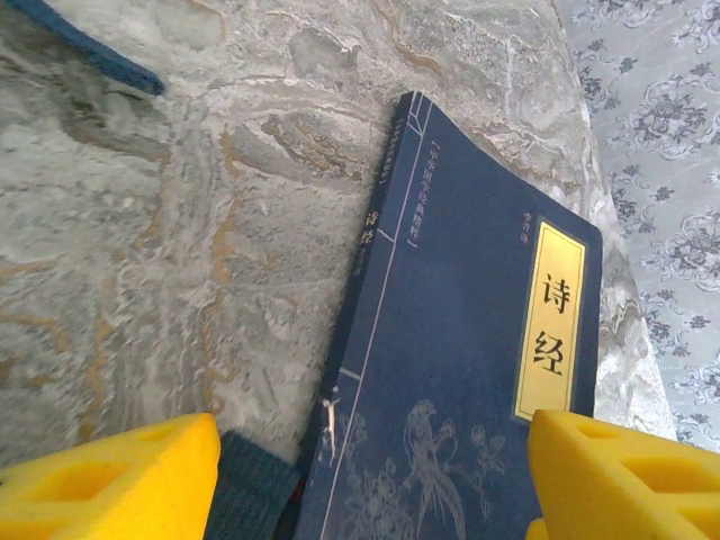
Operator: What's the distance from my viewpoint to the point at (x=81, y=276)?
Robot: 102 millimeters.
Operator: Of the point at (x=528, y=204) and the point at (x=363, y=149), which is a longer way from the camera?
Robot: The point at (x=528, y=204).
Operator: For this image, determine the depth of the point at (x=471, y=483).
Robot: 159 millimeters.
